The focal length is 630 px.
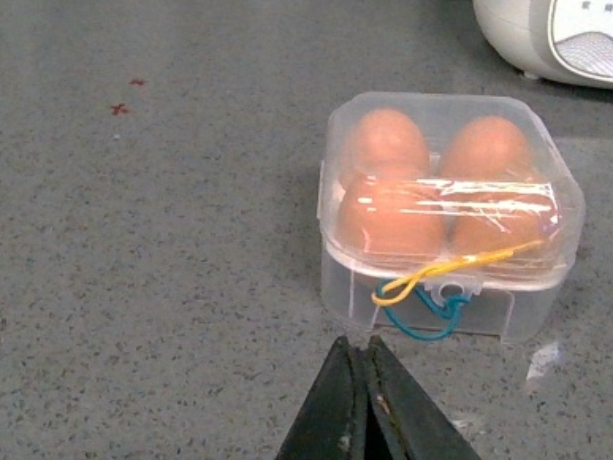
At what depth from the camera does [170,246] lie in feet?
0.96

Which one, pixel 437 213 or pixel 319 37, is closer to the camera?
pixel 437 213

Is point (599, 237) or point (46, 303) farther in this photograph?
point (599, 237)

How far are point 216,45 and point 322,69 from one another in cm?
9.9

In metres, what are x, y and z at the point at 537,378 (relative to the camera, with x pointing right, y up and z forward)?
(0.088, -0.056, 0.242)

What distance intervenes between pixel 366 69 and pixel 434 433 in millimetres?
456

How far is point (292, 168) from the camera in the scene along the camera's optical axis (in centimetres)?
36.1

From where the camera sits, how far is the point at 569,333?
0.866 ft

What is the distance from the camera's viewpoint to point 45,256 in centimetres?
28.2

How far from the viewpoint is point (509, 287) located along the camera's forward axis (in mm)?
239

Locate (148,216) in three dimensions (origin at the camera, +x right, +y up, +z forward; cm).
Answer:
(-7.8, 0.7, 31.2)

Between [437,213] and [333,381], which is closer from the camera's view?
[333,381]

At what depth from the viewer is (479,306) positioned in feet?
0.81

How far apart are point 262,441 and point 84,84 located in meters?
0.32

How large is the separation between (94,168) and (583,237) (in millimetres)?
263

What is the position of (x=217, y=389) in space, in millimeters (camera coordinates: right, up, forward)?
(-32, -57, 225)

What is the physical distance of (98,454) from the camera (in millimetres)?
201

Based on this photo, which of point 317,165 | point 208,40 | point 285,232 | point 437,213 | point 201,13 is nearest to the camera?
point 437,213

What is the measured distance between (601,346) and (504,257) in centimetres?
6.7

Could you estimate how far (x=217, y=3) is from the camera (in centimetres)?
64.5

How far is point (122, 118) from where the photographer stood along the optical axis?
403 millimetres

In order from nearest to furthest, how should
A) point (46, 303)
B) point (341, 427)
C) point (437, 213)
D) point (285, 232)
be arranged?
point (341, 427)
point (437, 213)
point (46, 303)
point (285, 232)

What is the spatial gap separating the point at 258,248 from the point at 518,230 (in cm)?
11.9
